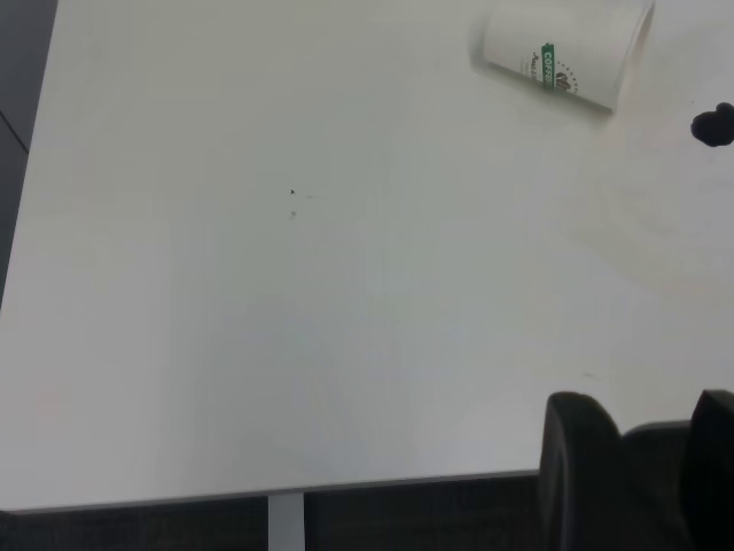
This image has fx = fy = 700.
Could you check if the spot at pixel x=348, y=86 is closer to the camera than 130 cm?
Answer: yep
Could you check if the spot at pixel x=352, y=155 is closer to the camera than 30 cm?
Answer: nope
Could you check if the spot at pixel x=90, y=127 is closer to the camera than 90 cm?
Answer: yep
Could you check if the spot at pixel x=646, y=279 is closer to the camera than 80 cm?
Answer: yep
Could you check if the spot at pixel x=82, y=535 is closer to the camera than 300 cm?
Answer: yep
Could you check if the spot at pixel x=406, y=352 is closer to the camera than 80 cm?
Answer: yep
